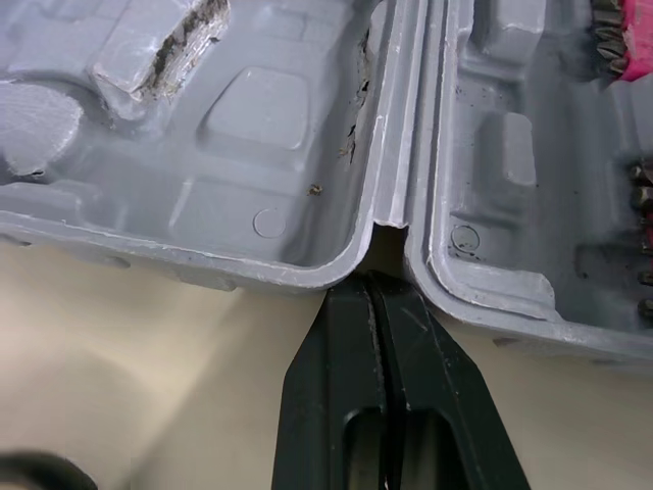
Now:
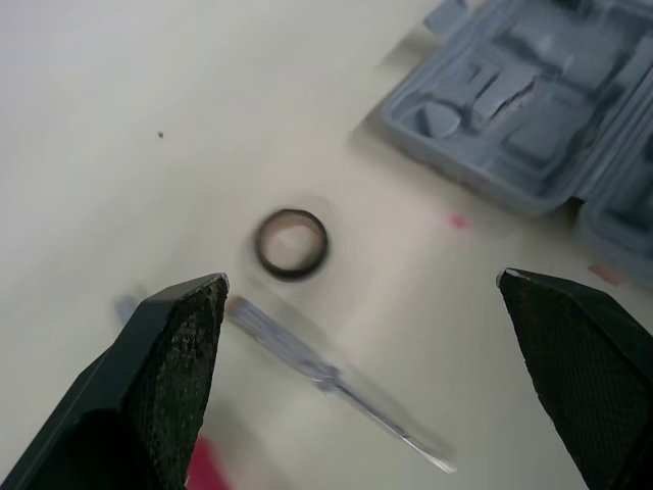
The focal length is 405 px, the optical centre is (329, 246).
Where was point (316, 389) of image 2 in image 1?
out of view
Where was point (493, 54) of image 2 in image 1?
out of view
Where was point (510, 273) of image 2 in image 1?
on the gripper
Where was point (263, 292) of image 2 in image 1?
out of view
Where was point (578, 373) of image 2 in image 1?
on the gripper
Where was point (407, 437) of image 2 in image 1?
out of view
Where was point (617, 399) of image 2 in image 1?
on the gripper
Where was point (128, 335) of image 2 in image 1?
on the gripper
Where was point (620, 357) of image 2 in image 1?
on the gripper
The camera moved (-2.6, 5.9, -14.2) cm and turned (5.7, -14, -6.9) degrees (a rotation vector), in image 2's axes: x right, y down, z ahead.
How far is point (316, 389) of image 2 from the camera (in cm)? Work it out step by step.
Same point in image 1: out of view, so can't triangulate
Depth by eye ~ 17.2 cm
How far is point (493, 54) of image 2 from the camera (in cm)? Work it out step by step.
Same point in image 1: out of view, so can't triangulate
Depth by eye ~ 24.9 cm
